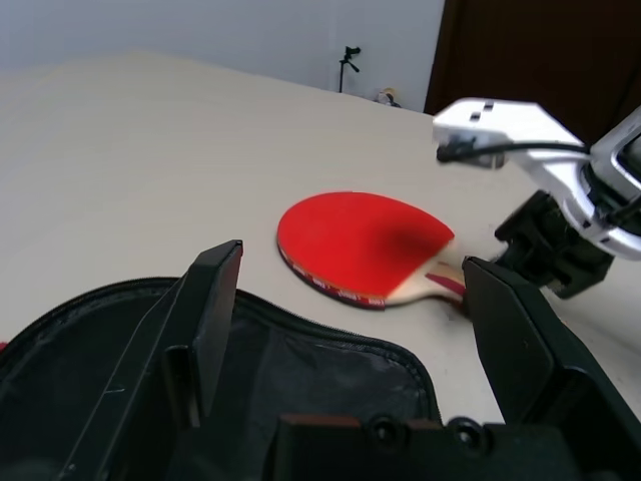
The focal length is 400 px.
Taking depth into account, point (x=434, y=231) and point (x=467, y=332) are 116 millimeters apart.
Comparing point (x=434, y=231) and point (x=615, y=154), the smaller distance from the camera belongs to point (x=615, y=154).
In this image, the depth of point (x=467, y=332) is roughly 300 millimeters.
